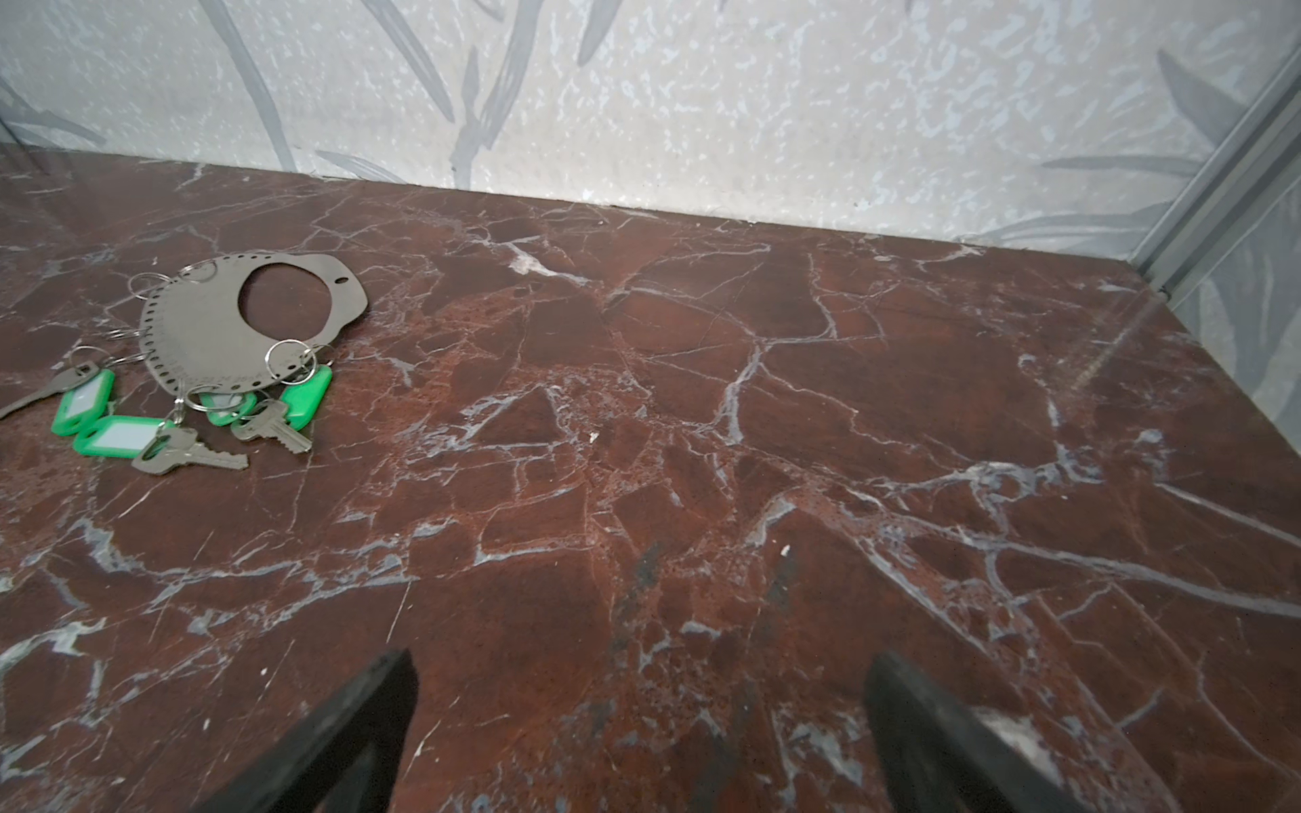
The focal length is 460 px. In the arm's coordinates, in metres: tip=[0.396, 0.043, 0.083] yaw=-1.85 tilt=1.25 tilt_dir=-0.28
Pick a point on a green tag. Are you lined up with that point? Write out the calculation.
Green tag: at (305, 393)
Spot straight below the gripper: (632, 753)
Error right in the image ≈ -0.176 m
Error up in the image ≈ 0.153 m
Image right, in the arm's axes = (cos(yaw), sin(yaw)) = (cos(-1.85), sin(-1.85)) = (-0.276, -0.961)
Image up, in the arm's axes = (-sin(yaw), cos(yaw)) = (0.961, -0.276)
Move = error right × image right + error up × image up = -0.176 × (-0.276, -0.961) + 0.153 × (0.961, -0.276) = (0.196, 0.127) m
Target = tip + move = (0.396, 0.043) + (0.196, 0.127) = (0.592, 0.170) m
Length of the move = √(0.196² + 0.127²) = 0.234 m
Lined up (within 0.02 m)? 0.234 ≥ 0.02, so no
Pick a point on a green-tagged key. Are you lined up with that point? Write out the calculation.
Green-tagged key: at (119, 435)
Spot straight below the gripper: (632, 753)
Error right in the image ≈ -0.259 m
Error up in the image ≈ 0.128 m
Image right, in the arm's axes = (cos(yaw), sin(yaw)) = (cos(-1.85), sin(-1.85)) = (-0.276, -0.961)
Image up, in the arm's axes = (-sin(yaw), cos(yaw)) = (0.961, -0.276)
Move = error right × image right + error up × image up = -0.259 × (-0.276, -0.961) + 0.128 × (0.961, -0.276) = (0.194, 0.214) m
Target = tip + move = (0.396, 0.043) + (0.194, 0.214) = (0.590, 0.257) m
Length of the move = √(0.194² + 0.214²) = 0.289 m
Lined up (within 0.02 m)? 0.289 ≥ 0.02, so no
